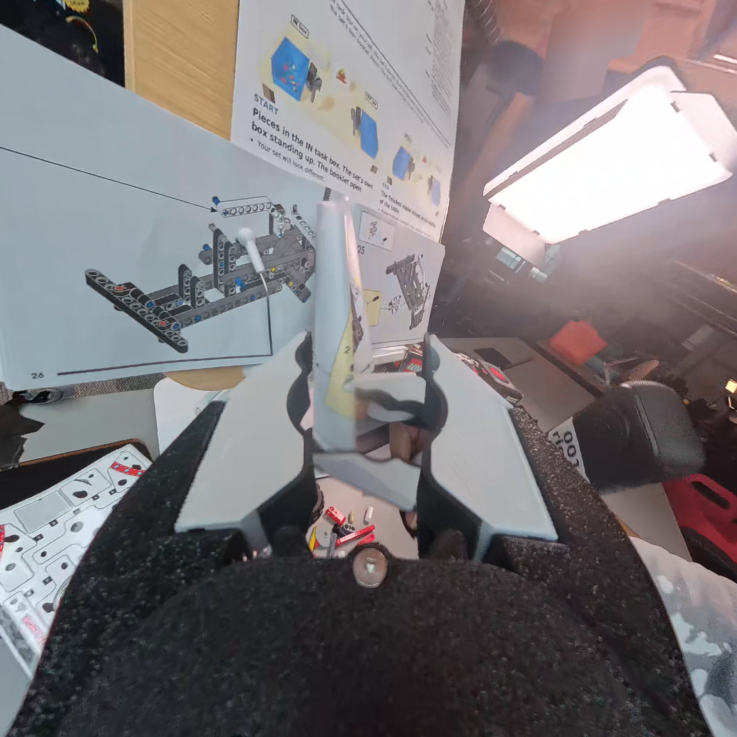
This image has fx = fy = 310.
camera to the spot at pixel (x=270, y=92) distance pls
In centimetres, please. ~17.4 centimetres.
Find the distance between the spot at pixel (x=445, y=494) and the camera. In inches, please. ~2.7 inches.
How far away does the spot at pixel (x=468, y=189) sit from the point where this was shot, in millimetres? ~617 millimetres.
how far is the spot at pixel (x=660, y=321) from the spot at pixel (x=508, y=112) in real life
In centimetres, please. ~384.3 centimetres.
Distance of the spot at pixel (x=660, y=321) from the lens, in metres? ~4.007 metres.
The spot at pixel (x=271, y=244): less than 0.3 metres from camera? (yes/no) Yes.
